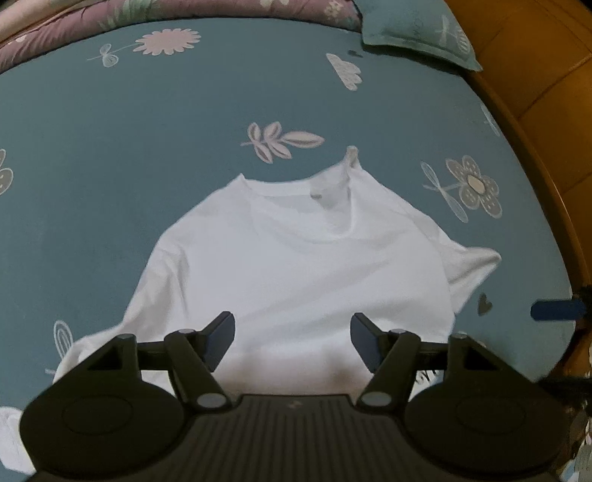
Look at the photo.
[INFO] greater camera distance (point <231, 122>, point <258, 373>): Point <231, 122>.
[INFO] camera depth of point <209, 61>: 44.0cm.
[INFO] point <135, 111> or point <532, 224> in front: Point <135, 111>.
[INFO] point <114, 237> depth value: 28.6cm.
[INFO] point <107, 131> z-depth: 33.5cm.
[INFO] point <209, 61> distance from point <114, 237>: 37.3cm.
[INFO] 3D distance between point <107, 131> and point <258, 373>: 39.9cm.
